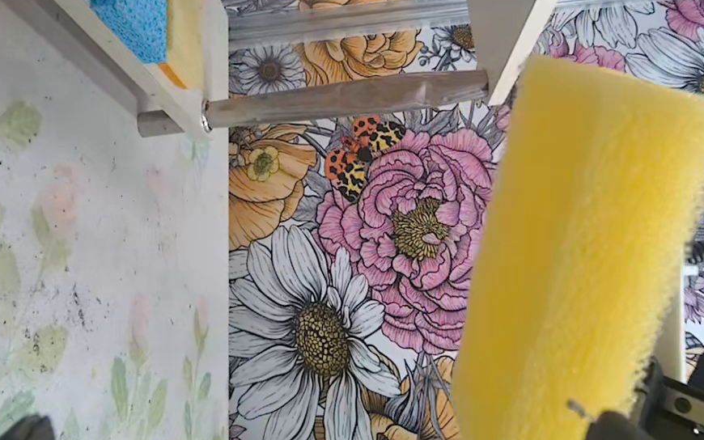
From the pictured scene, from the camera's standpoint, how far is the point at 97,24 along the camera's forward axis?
312 mm

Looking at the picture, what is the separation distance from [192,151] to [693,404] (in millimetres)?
566

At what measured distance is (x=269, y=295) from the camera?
89.6 cm

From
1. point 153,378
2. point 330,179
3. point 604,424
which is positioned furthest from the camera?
point 330,179

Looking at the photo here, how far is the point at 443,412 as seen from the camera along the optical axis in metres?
0.85

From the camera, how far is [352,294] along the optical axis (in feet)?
2.92

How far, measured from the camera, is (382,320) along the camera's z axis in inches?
34.70

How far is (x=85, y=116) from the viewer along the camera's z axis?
0.41 metres

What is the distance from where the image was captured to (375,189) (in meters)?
0.92

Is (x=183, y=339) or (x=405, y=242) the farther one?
(x=405, y=242)

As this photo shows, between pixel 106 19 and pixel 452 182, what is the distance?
687 mm

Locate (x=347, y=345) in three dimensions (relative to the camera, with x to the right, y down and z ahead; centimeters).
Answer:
(-1.1, 17.4, 87.6)

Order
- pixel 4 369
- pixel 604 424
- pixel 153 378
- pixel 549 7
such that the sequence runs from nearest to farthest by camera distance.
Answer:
pixel 604 424 < pixel 4 369 < pixel 549 7 < pixel 153 378

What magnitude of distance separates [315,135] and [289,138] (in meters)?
0.05

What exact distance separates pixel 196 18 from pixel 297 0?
1.812 feet

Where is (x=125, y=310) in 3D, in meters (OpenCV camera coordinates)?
(-0.196, 0.070, 0.474)

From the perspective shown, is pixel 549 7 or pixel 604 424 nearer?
pixel 604 424

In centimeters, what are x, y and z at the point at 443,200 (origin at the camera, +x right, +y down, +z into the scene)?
(14.8, -3.5, 91.2)

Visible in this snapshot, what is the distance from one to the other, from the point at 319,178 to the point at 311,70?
7.64 inches

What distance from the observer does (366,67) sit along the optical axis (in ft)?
3.18

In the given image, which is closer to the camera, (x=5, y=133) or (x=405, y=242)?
(x=5, y=133)

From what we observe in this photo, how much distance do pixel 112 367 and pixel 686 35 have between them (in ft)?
3.30

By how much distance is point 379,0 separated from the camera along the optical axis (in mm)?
948
